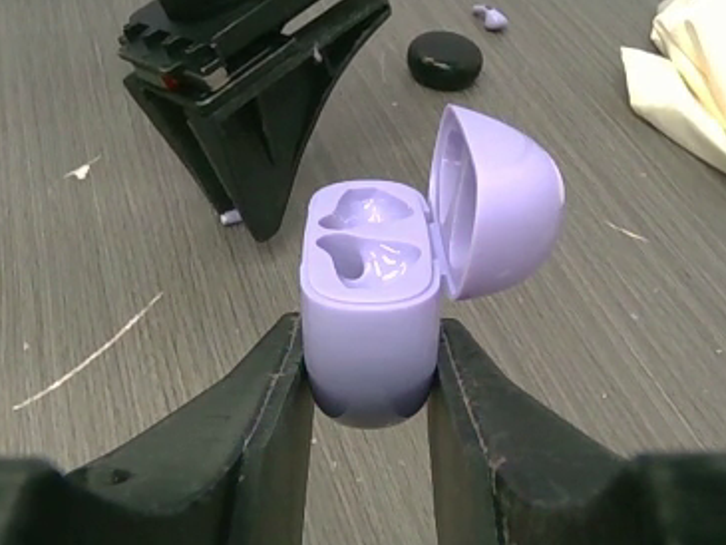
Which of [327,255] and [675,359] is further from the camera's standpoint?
[675,359]

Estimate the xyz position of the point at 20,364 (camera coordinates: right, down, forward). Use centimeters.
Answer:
(-14.0, 3.8, 32.4)

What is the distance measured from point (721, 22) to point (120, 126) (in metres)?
0.38

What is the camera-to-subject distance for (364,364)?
0.359ft

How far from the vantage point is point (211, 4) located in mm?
303

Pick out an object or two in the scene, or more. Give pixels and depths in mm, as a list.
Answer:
- lilac charging case [372,301]: 106 mm
- small black cap [446,58]: 485 mm

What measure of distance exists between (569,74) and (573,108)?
0.04 metres

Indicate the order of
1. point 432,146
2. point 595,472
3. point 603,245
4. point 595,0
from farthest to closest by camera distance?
point 595,0
point 432,146
point 603,245
point 595,472

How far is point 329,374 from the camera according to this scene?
113mm

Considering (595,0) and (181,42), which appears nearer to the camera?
(181,42)

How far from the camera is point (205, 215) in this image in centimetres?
39.5

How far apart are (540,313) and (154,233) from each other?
7.50 inches

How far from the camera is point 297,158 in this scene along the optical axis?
356 mm

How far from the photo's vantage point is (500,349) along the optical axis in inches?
14.05

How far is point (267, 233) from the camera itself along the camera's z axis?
0.36 metres

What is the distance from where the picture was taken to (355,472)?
30.7cm

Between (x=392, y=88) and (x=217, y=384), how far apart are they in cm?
40.4

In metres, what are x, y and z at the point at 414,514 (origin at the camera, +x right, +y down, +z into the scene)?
(0.020, 0.091, 0.298)
